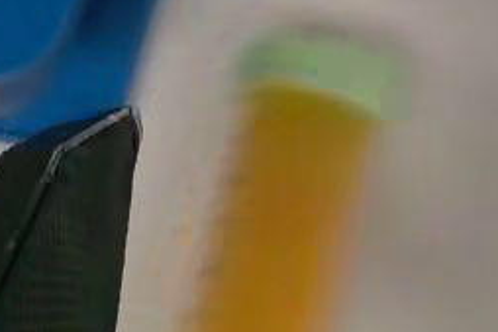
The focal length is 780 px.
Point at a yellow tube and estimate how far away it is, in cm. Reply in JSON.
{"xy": [320, 89], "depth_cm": 18.7}
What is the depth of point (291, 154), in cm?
17.8
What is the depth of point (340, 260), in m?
0.172
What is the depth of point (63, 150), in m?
0.080
